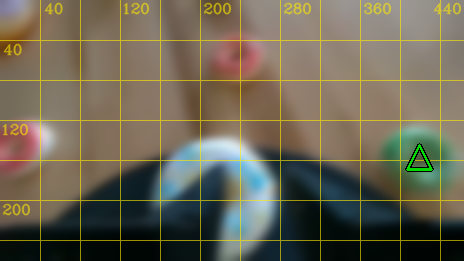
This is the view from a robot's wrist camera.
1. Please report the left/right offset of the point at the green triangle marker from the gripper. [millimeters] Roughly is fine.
Right: 116 mm
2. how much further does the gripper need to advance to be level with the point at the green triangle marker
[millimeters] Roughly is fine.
49 mm
